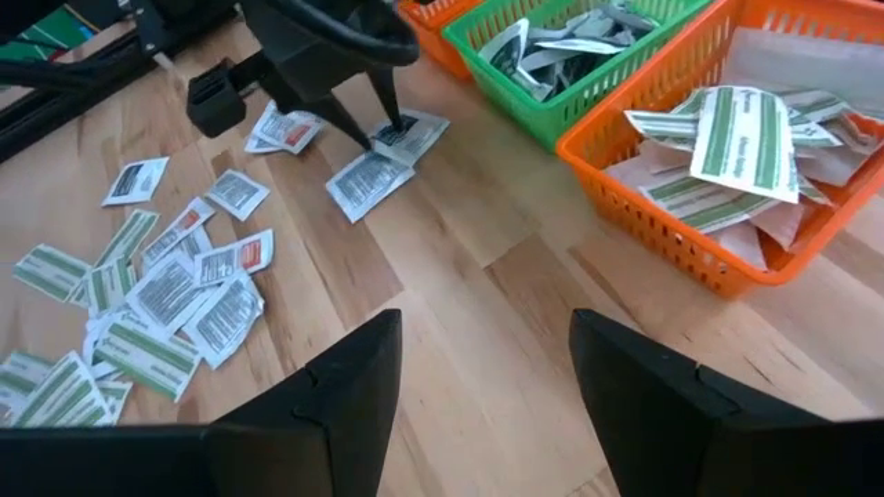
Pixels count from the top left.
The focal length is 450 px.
If a horizontal line sweeps down the photo from its top edge, which would it touch first, the white printed packet at (246, 254) or the green-and-white strip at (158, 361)?

the white printed packet

A person stands in front of the camera, facing it. Which of their hands, left or right, is nearer to the white printed packet at (246, 254)?

right

For a grab at the centre of this view, which way should the robot correct to get the orange basket at (597, 144), right or left?

right

In a left-to-right mirrored copy of this picture, which half holds the green-and-white strip: left or right?

right

